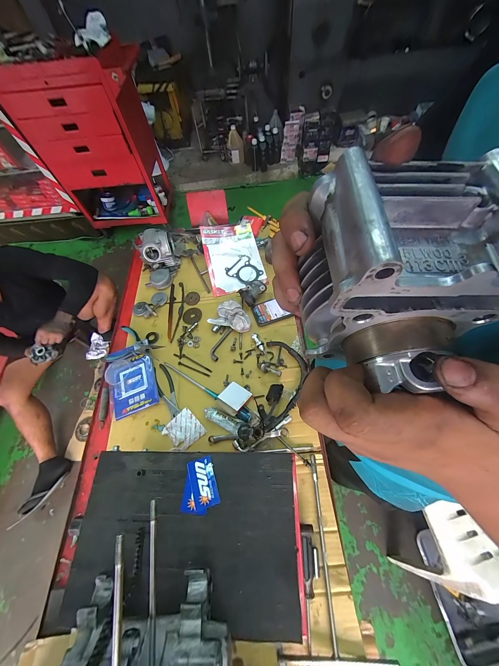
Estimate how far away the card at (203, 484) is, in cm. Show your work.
Edges: (194, 460), (205, 511)
True size parallel to the image plane ≈ 8.9 cm
Size in the image = √((205 - 194)² + (511 - 460)²) = 52 px
Focal length ≈ 230 px
Depth = focal length · true size / size in the image = 230 · 8.9 / 52 = 39.4 cm
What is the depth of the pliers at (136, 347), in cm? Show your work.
Edges: (103, 358), (158, 340)
True size parallel to the image plane ≈ 16.8 cm
Size in the image = √((158 - 103)² + (358 - 340)²) = 58 px
Depth = focal length · true size / size in the image = 230 · 16.8 / 58 = 66.6 cm
